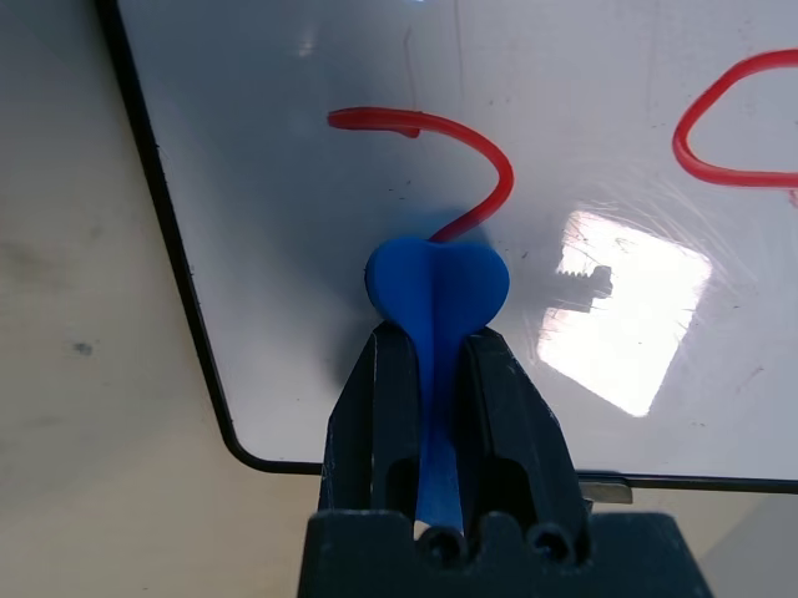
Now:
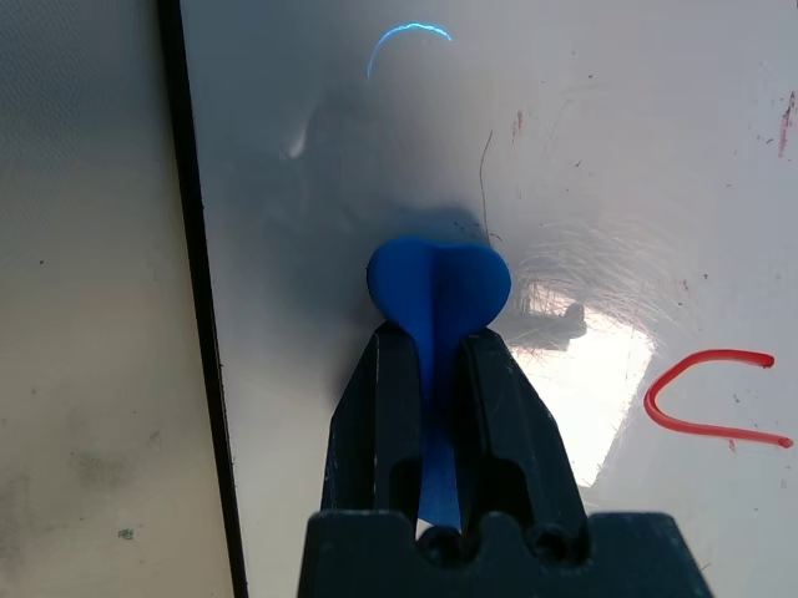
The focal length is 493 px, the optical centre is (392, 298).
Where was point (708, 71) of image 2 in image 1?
out of view
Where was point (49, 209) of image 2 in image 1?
out of view
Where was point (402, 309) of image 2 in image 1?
moved
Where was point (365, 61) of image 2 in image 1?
out of view
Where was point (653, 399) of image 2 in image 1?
[692, 137]
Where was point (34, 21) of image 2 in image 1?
out of view
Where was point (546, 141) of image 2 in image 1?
out of view
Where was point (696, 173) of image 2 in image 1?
out of view
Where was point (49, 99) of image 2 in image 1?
out of view
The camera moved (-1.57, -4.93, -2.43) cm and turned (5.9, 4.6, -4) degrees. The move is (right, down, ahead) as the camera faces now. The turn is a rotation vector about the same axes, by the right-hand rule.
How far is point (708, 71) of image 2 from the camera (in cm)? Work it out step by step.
Same point in image 1: out of view, so can't triangulate
Depth by eye ≈ 10.8 cm
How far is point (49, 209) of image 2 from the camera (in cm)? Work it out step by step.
Same point in image 1: out of view, so can't triangulate
Depth by eye ≈ 10.6 cm
